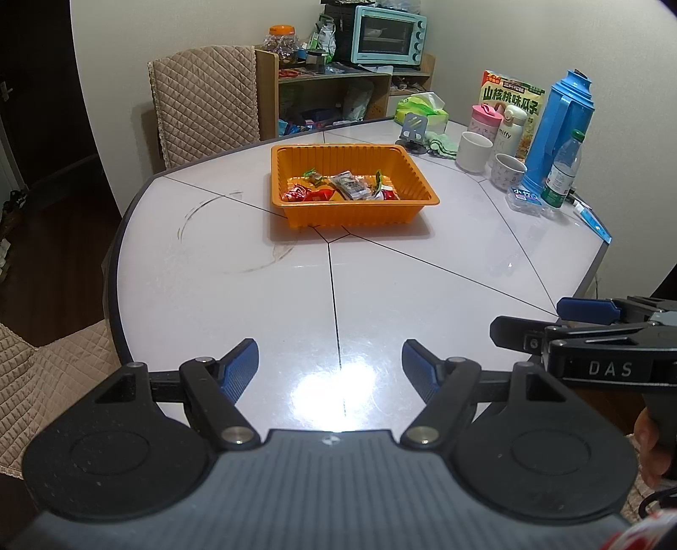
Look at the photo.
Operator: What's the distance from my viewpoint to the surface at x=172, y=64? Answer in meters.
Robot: 0.902 m.
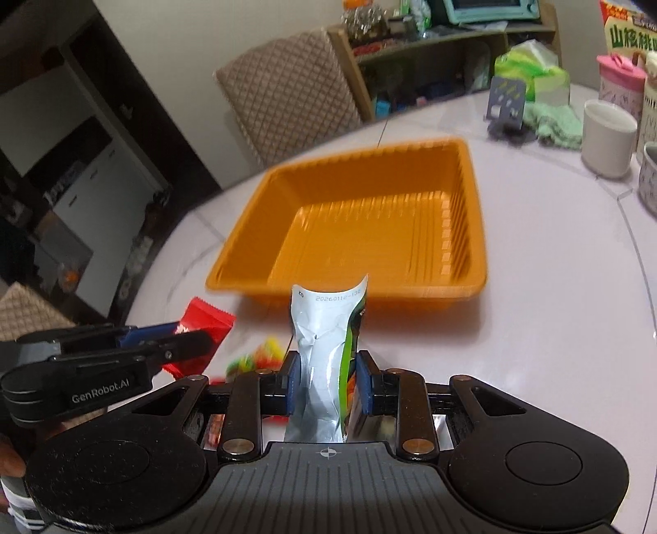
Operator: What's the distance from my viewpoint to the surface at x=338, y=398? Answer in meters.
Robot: 0.124 m.
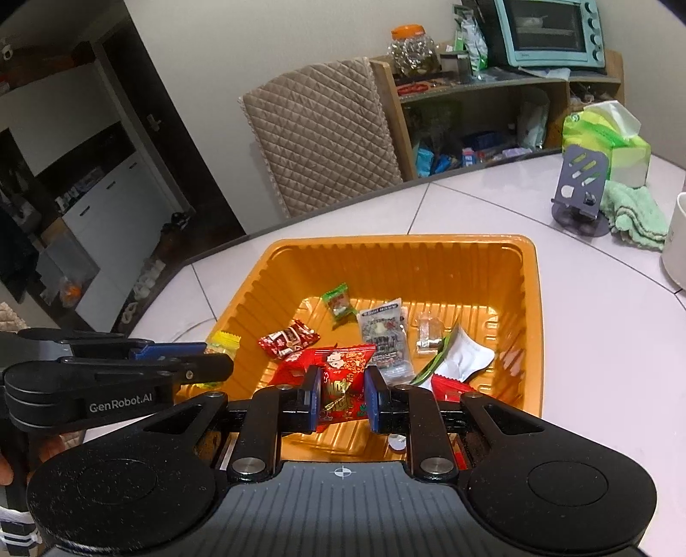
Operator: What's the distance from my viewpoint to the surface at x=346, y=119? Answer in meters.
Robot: 0.914 m.
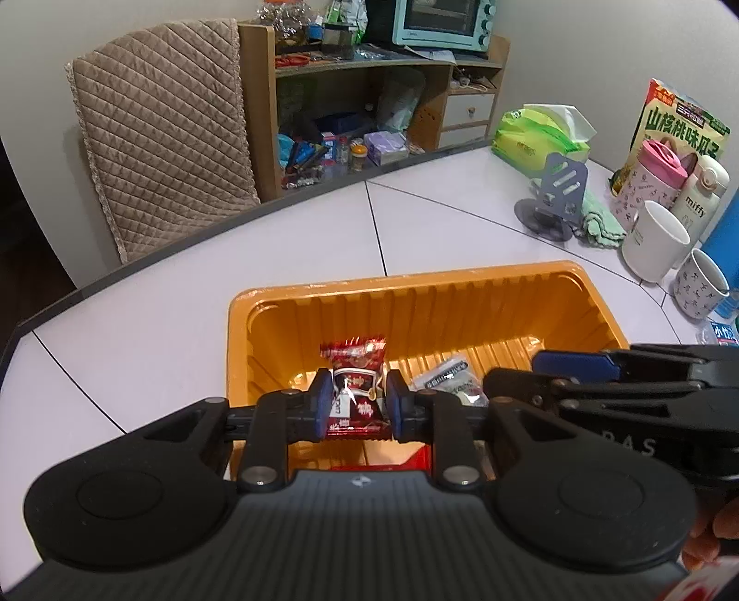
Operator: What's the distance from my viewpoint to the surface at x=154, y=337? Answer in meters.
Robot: 0.256 m.
